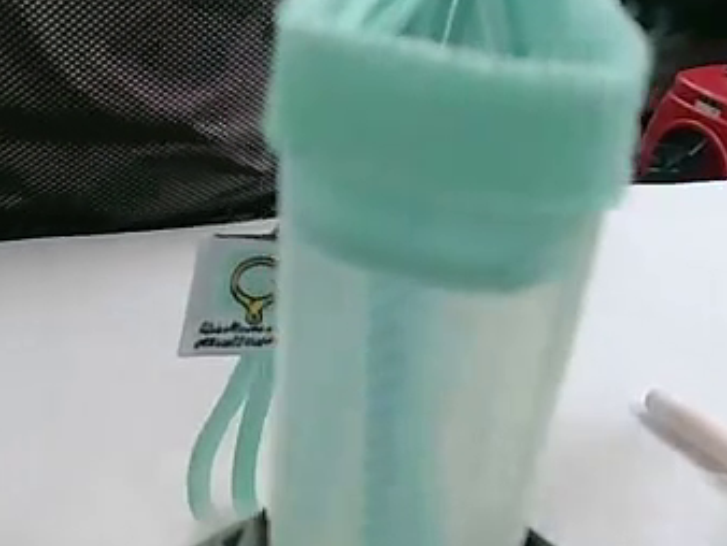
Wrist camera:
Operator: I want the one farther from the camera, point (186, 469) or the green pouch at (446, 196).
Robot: Point (186, 469).
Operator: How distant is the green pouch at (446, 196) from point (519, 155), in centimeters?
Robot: 0.7 centimeters.
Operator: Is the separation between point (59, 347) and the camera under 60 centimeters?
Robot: Yes.
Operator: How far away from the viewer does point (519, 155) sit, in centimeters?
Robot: 8.1 centimeters.
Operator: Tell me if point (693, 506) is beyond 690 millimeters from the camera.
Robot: No.
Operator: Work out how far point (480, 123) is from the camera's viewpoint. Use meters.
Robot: 0.079 meters.
